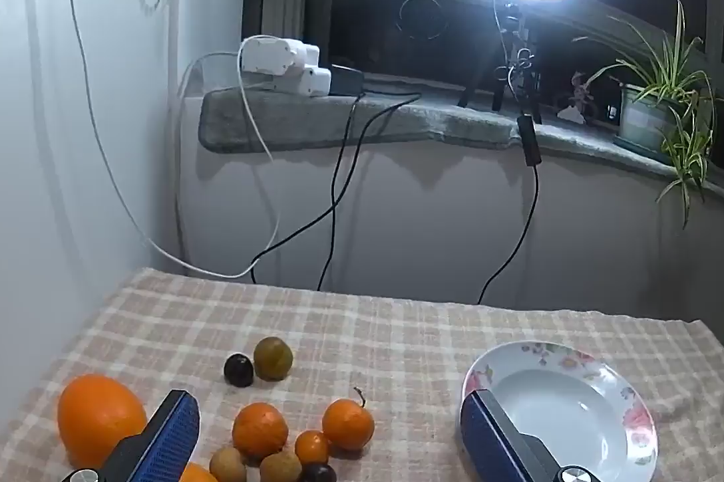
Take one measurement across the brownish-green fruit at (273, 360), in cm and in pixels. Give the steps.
Physical span ≈ 3.7 cm
Opposite edges: (273, 336), (273, 380)
Span in the image = 380 - 336 = 44 px
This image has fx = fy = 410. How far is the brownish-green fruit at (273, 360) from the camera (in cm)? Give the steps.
Distance = focal length * physical span / span in the image = 410 * 3.7 / 44 = 34.5 cm
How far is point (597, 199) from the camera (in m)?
0.523
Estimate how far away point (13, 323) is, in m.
0.267
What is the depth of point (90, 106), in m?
0.333
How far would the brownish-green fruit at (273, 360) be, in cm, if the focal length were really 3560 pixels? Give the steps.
Distance = focal length * physical span / span in the image = 3560 * 3.7 / 44 = 299.4 cm
